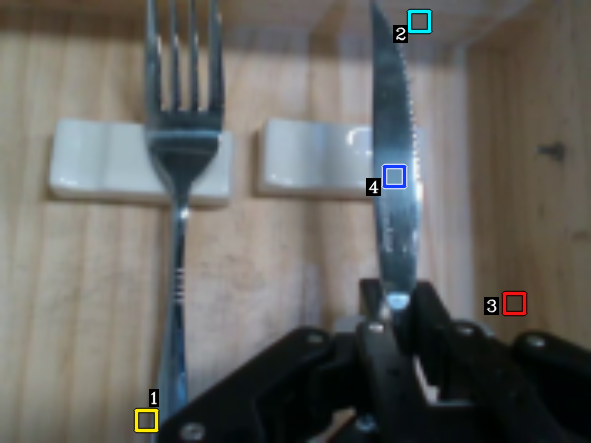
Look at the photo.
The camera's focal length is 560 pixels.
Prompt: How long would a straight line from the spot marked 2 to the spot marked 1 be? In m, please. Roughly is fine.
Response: 0.22m

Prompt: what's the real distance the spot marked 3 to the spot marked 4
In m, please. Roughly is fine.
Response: 0.12m

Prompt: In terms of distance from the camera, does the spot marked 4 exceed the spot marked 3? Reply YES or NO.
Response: NO

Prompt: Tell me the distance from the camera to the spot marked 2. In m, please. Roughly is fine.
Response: 0.27m

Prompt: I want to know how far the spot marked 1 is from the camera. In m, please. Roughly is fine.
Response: 0.24m

